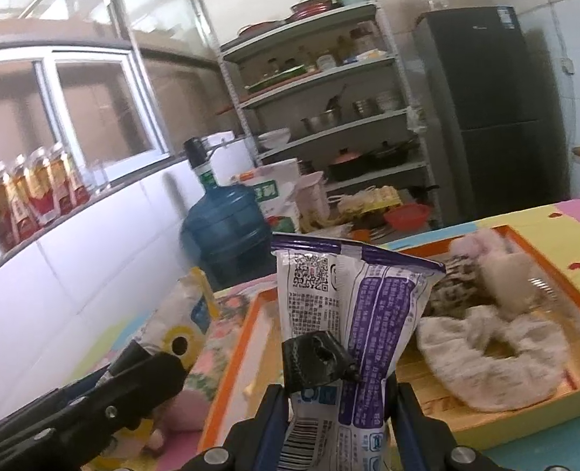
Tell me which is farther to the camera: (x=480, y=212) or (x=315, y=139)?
(x=315, y=139)

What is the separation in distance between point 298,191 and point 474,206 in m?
1.05

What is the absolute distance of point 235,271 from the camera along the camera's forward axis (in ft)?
3.75

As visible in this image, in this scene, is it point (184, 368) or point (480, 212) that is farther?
point (480, 212)

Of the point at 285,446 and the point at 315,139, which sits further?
the point at 315,139

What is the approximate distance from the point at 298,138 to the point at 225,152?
60.1 centimetres

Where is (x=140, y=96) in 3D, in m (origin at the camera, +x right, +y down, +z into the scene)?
(-0.639, -0.611, 1.216)

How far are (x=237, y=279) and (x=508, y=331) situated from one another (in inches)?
40.22

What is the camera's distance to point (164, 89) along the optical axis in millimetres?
1513

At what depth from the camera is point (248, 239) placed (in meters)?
1.11

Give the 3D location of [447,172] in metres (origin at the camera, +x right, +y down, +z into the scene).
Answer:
(1.035, -0.472, 2.048)

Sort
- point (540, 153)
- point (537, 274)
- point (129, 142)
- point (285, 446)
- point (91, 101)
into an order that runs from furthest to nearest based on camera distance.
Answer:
point (540, 153) → point (129, 142) → point (91, 101) → point (537, 274) → point (285, 446)

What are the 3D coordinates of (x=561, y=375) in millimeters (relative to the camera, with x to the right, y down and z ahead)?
(169, 80, 140)

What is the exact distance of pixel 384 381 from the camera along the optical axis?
9.5 cm

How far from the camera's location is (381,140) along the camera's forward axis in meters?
2.13

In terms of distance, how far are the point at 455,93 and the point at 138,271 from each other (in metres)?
1.68

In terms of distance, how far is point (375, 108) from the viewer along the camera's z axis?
2.03 meters

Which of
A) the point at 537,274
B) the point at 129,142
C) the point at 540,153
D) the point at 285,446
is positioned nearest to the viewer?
the point at 285,446

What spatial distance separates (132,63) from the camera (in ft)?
3.84

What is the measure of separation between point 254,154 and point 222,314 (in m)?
1.78

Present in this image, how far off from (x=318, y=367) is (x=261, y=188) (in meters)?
1.37

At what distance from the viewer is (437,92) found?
1.75m

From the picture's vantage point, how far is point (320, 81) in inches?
76.81
